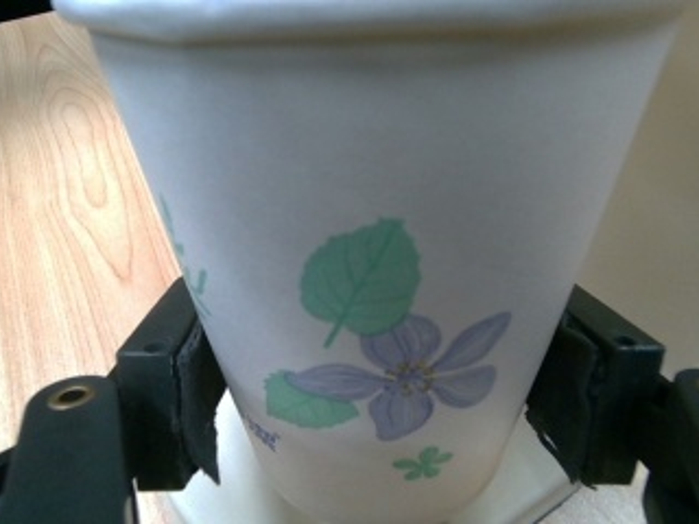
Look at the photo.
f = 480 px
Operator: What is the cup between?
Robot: The cup is between the two black gripper fingers.
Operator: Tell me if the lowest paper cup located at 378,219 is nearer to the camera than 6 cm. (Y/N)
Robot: Y.
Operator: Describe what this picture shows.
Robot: A white cup printed with a purple flower and green leaves sits between black gripper fingers, with a light wood-grain surface visible on the left.
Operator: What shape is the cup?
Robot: It is a tapered round shape, wider at the top than at the bottom.
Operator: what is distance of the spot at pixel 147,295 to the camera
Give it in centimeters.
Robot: 16.1 cm.
